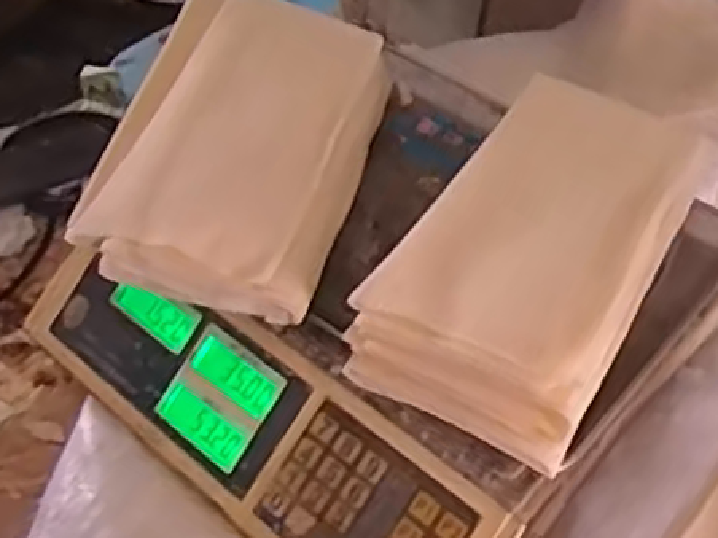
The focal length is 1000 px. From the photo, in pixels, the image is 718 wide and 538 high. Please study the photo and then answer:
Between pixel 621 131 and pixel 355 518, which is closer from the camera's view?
pixel 355 518

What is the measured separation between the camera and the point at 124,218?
1.729 ft

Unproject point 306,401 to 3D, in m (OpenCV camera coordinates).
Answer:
(-0.029, 0.073, 0.553)

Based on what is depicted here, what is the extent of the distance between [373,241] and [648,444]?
206mm

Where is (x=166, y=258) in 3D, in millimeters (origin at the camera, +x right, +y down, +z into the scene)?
(-98, -5, 504)

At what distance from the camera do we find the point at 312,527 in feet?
1.760

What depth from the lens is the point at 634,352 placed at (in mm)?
531

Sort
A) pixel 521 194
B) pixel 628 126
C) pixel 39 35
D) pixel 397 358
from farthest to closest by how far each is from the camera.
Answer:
pixel 39 35
pixel 628 126
pixel 521 194
pixel 397 358

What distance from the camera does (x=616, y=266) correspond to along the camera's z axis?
506mm

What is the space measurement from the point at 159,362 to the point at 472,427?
0.207 meters

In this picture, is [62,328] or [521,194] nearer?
[521,194]

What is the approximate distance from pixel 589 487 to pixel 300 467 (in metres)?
0.169

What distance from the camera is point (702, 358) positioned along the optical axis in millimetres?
660

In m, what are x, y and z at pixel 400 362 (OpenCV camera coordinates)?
(0.020, 0.045, 0.482)

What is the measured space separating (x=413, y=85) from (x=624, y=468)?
295 mm

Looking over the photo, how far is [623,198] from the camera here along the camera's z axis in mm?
548

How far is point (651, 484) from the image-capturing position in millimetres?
589

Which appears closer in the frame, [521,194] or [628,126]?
[521,194]

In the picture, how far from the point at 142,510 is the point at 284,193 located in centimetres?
19.3

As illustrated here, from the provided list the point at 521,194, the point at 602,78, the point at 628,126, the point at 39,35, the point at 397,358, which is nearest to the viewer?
the point at 397,358

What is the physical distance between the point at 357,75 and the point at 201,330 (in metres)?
0.191

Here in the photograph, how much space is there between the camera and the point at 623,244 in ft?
1.702

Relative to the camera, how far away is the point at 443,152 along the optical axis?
26.01 inches
